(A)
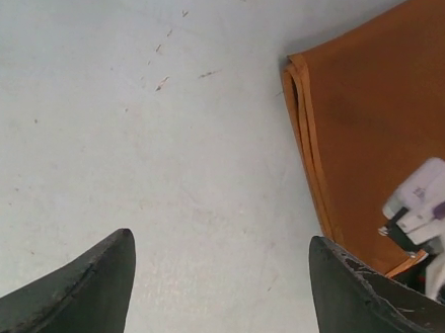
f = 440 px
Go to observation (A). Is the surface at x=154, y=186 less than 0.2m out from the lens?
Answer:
no
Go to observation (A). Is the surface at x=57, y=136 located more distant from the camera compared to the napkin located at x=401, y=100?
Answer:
no
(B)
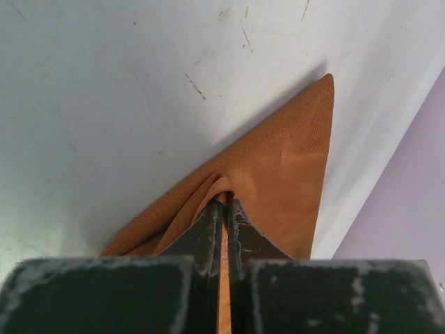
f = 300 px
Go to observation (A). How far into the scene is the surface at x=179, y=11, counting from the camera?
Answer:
Approximately 0.261m.
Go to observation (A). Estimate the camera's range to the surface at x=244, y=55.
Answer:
Roughly 0.289m.
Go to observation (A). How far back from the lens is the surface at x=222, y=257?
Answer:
Approximately 0.307m.
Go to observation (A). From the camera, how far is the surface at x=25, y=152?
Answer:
Close to 0.229m.
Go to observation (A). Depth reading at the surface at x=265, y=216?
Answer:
Close to 0.321m.
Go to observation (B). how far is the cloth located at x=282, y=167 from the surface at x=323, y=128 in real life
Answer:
Looks like 0.038m.
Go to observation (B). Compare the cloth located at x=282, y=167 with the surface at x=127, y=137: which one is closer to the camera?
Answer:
I'd say the surface at x=127, y=137.
